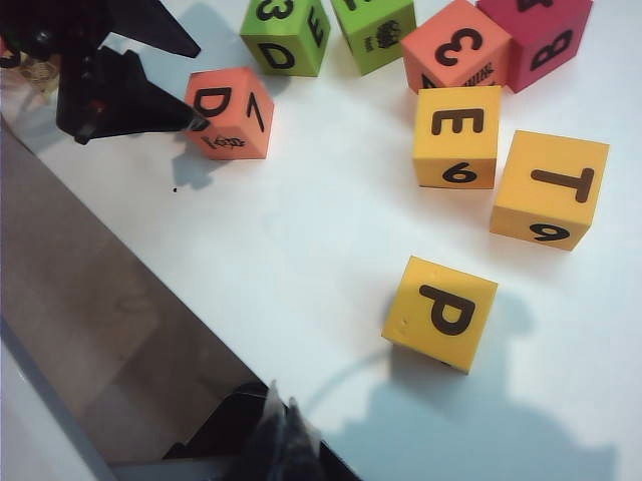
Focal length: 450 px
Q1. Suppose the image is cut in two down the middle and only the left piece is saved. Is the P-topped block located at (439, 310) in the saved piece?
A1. no

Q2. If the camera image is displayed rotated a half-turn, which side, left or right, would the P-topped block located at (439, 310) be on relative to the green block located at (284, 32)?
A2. left

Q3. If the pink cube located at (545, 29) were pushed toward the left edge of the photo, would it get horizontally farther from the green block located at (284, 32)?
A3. no

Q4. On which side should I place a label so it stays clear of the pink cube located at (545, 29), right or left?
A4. left

